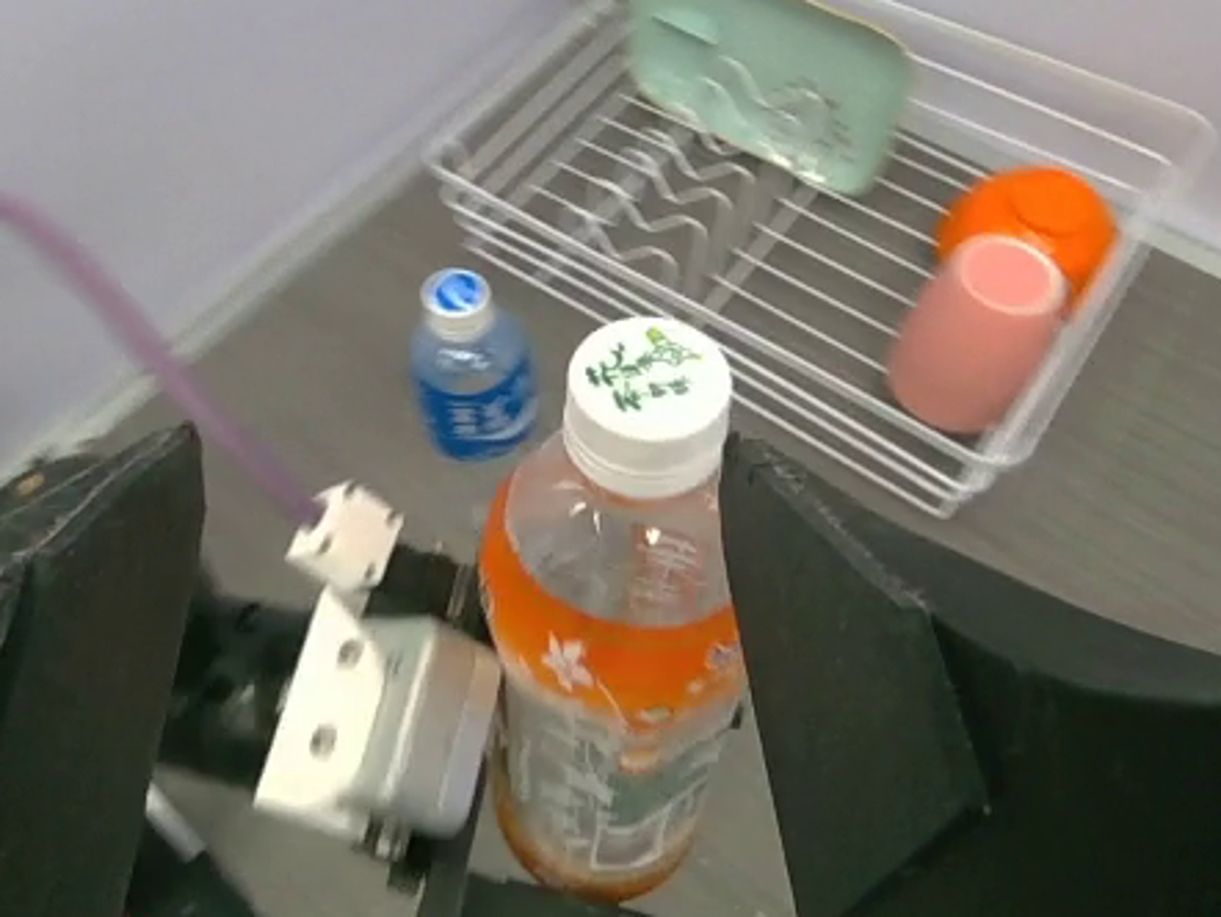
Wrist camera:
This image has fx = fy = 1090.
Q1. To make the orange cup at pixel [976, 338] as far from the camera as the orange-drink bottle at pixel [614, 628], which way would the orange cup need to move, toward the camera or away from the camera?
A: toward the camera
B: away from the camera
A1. A

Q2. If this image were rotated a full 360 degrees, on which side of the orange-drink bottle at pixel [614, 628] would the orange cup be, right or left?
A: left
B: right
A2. B

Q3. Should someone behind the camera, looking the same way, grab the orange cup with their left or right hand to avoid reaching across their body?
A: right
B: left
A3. A

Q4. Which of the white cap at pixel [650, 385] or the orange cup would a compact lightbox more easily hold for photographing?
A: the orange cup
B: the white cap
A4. B

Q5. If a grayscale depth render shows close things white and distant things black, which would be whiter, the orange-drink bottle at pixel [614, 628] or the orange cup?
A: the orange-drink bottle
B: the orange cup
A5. A

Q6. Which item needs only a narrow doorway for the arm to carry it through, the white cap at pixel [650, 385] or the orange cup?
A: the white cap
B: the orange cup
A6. A

